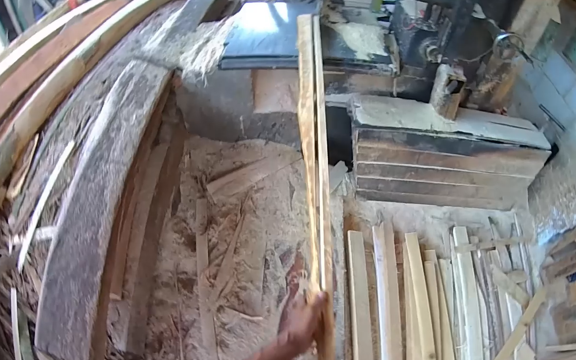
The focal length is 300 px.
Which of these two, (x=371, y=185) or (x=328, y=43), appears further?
(x=371, y=185)

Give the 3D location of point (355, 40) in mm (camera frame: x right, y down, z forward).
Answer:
(302, -676, 1280)

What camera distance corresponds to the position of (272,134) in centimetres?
170.7

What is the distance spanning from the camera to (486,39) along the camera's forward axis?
1.18 meters

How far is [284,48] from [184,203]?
0.98m

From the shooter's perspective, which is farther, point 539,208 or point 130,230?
point 539,208

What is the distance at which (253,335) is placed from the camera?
1.24 metres

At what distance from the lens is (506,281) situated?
134.1 centimetres

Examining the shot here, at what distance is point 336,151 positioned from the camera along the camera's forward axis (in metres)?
1.83

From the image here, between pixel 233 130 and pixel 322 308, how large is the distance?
1.36m

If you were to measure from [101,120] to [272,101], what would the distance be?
862 mm

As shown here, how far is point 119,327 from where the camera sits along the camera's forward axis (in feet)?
3.39

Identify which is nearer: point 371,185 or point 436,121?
point 436,121

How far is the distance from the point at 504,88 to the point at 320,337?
1.57m

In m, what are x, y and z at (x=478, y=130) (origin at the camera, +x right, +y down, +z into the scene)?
(0.915, -0.274, 1.216)

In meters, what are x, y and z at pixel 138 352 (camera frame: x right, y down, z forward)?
(-0.730, 0.769, 1.088)

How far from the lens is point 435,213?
1744 mm

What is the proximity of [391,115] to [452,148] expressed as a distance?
339mm

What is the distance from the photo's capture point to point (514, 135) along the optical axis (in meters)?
1.21

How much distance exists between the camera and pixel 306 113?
35.44 inches

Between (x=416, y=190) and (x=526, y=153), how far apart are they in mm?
701
